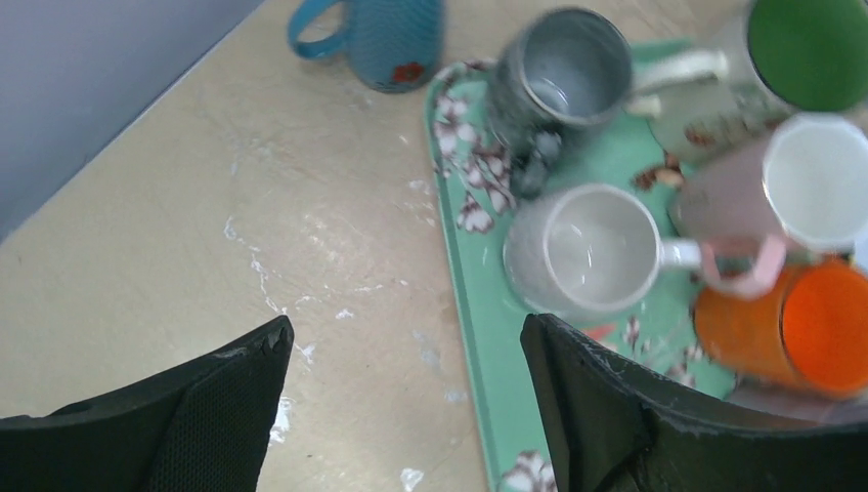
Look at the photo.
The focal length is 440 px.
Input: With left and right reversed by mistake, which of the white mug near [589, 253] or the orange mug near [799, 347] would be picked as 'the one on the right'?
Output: the white mug
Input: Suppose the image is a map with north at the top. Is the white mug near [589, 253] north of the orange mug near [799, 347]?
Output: yes
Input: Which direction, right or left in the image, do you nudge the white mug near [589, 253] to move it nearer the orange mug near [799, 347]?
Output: right
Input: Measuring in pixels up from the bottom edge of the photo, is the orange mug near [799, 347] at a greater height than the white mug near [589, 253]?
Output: no
